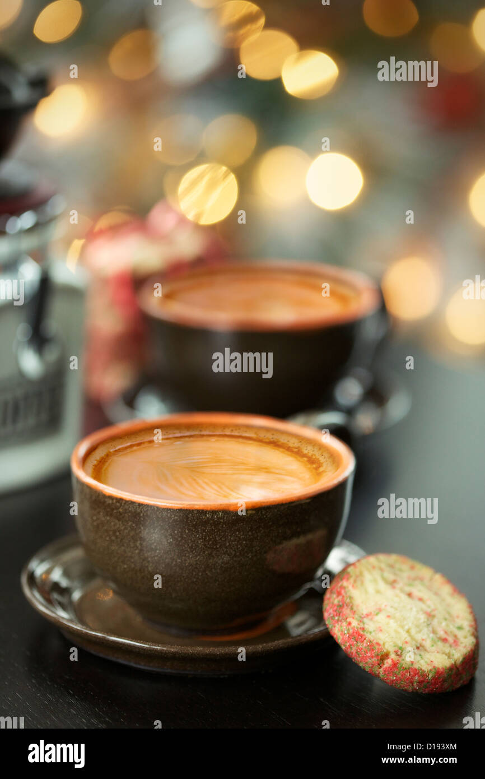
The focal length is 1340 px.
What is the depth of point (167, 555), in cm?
49.7
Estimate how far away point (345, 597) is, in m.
0.503
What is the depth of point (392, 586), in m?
0.511
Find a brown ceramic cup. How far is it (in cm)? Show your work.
Pixel: (213, 532)
Edge pixels: (83, 541), (346, 515)
Size in pixels = √((346 − 83)² + (541 − 515)²) = 264 px
True size ≈ 10.0 cm
Distance = focal length × true size ÷ size in pixels = 1340 × 10.0 ÷ 264 = 50.8 cm
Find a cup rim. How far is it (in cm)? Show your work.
Pixel: (211, 418)
Edge pixels: (71, 455), (353, 460)
Size in pixels = √((353 − 71)² + (460 − 455)²) = 282 px
True size ≈ 11.5 cm
Distance = focal length × true size ÷ size in pixels = 1340 × 11.5 ÷ 282 = 54.6 cm
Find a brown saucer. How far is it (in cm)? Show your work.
Pixel: (155, 647)
Edge pixels: (26, 598), (325, 638)
Size in pixels = √((325 − 26)² + (638 − 598)²) = 302 px
True size ≈ 11.9 cm
Distance = focal length × true size ÷ size in pixels = 1340 × 11.9 ÷ 302 = 52.8 cm
